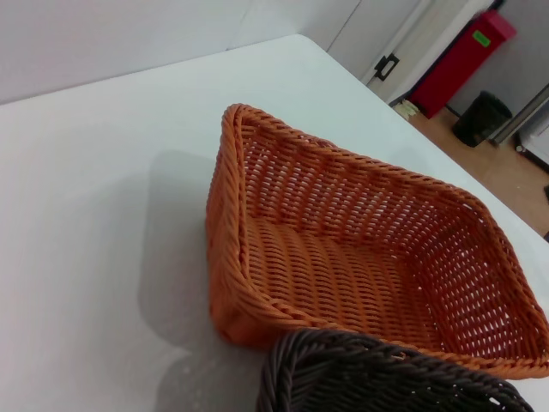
Hey, which is nearer the camera, pixel (530, 349) or pixel (424, 319)?
pixel (530, 349)
distance from pixel (250, 348) to pixel (424, 319), in meters? Digits only.
0.211
As seen in the photo, which lies farther from the camera: pixel (117, 87) or pixel (193, 239)?
pixel (117, 87)
How far apart are pixel (193, 239) and pixel (491, 313) in real space, point to point, in meters? Digits only.
0.289
the depth at pixel (287, 167), in meters? Digits only.
0.497
What depth would a depth sensor at the camera report for pixel (491, 313), in meters? Digits only.
0.499
Say how far pixel (530, 349) is from pixel (117, 87). Give it in meters. Digits only.
0.472
